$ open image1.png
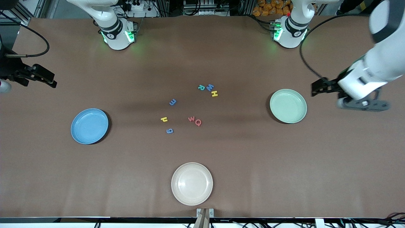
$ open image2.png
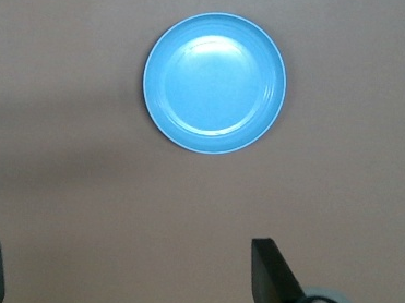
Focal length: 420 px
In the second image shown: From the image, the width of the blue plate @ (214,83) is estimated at 19.7 cm.
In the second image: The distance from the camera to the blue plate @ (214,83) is 60.2 cm.
